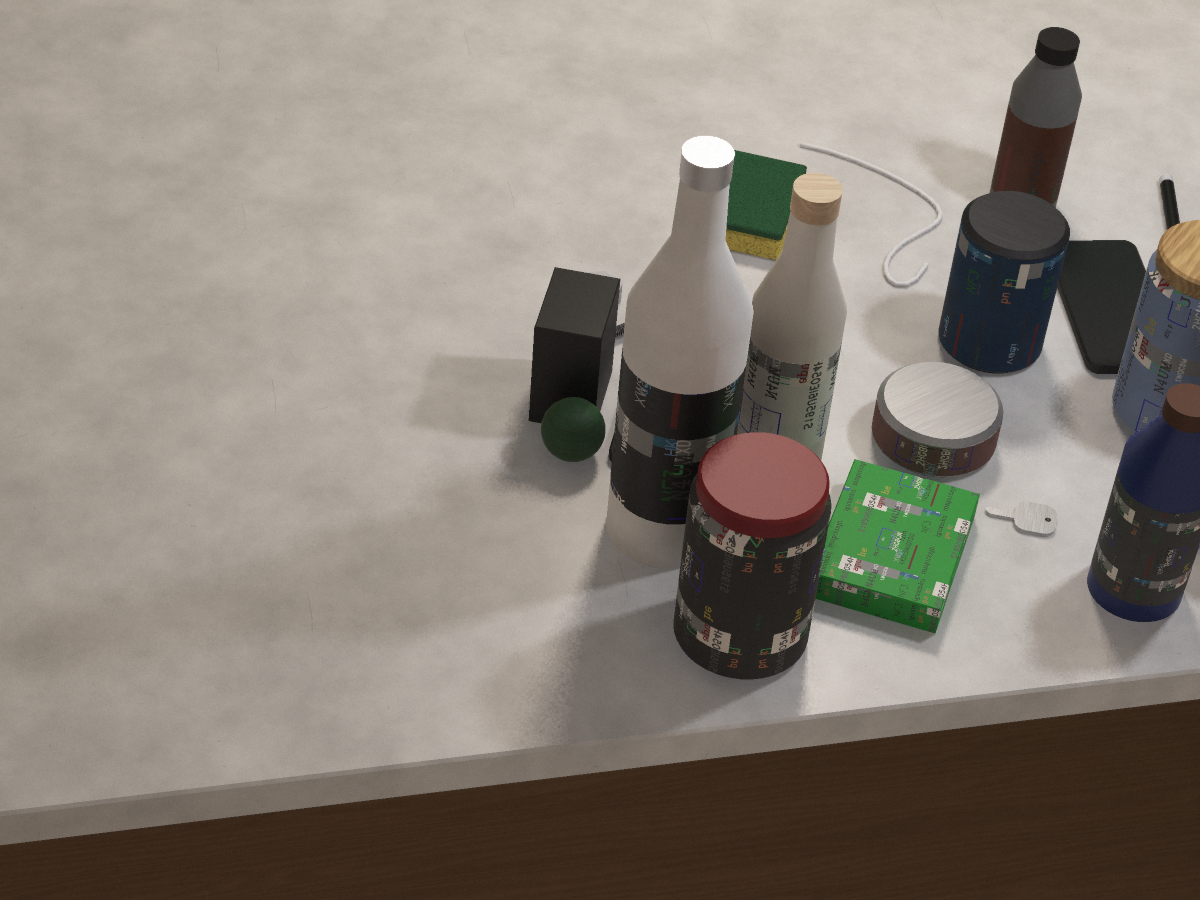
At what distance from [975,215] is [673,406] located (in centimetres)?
32.2

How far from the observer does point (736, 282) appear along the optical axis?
1474mm

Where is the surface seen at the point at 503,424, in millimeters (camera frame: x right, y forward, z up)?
(-65, 1686, 17)

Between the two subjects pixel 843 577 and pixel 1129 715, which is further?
pixel 1129 715

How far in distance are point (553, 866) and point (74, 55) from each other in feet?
2.730

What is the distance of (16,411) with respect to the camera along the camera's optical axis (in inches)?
65.54

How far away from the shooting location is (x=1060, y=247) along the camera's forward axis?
1.691 metres

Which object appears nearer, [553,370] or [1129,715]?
[553,370]

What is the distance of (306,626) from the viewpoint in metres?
1.542

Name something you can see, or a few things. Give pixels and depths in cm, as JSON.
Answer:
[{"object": "can", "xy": [937, 419], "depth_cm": 166.5}, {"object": "jar", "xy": [752, 555], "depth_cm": 145.2}]

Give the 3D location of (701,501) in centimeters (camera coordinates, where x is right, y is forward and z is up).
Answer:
(5.9, 146.1, -3.0)

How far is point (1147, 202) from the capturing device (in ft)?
6.274

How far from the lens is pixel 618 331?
1.750 metres

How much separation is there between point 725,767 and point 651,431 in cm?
89.4

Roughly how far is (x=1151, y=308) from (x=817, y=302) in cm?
25.1

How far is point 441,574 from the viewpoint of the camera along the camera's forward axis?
5.189 ft

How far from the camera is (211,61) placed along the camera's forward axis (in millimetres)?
1968
